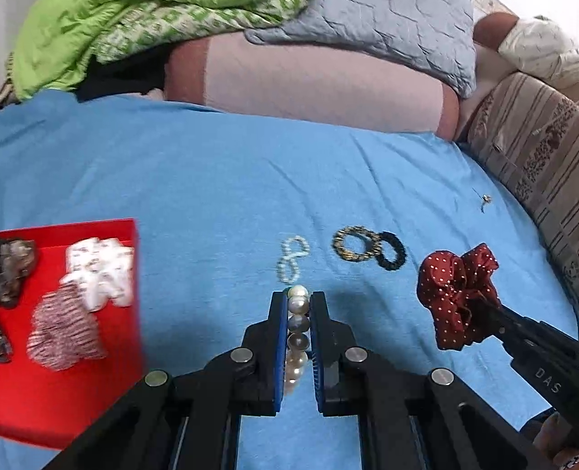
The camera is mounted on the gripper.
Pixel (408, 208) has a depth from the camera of 442 mm.
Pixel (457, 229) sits 429 mm from the camera.
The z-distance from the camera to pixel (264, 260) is 318 mm.
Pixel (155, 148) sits 414 mm from the camera.
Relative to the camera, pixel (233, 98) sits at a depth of 560 mm.
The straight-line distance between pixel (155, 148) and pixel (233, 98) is 238 mm.
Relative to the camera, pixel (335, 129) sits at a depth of 587 mm.
